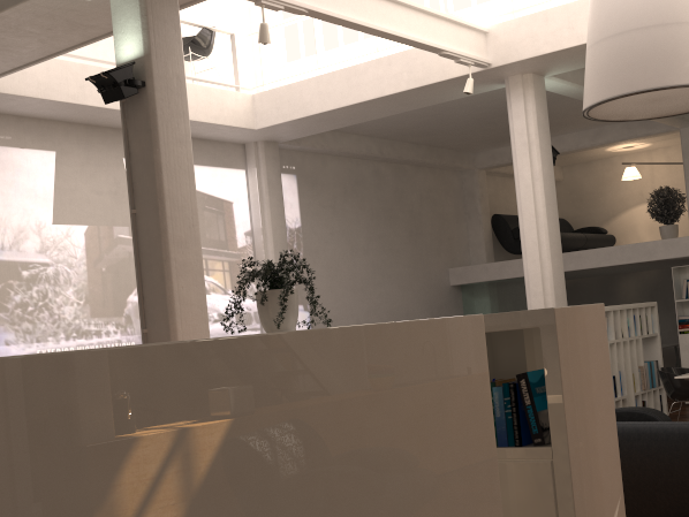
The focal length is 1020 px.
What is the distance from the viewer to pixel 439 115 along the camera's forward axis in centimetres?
1701

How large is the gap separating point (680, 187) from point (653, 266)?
2777 mm

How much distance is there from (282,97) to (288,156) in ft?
7.70

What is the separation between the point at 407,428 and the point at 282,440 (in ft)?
2.14

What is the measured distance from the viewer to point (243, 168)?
16.2 meters

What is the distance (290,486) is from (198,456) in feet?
1.28

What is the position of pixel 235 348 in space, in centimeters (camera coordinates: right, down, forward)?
(-32, 27, 303)

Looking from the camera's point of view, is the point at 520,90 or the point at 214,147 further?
the point at 214,147

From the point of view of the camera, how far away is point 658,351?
15279 millimetres

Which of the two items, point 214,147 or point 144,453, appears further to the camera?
point 214,147

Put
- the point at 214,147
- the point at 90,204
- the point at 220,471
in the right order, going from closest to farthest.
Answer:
the point at 220,471 < the point at 90,204 < the point at 214,147

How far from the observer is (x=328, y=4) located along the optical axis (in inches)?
406

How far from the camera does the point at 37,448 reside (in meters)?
2.48

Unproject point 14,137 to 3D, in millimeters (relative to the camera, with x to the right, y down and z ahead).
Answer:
(-4090, -1495, 13150)

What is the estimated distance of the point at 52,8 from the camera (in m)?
9.35

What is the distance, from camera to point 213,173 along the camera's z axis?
1573 cm

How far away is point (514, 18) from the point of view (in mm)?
12459

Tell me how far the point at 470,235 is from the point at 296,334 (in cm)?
1814

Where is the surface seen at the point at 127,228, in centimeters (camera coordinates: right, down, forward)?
(-297, -40, 1432)

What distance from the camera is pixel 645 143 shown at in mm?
21729

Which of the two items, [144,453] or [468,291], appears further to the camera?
[468,291]

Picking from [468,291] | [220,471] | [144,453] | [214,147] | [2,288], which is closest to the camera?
[144,453]

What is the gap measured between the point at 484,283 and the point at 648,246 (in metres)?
3.71
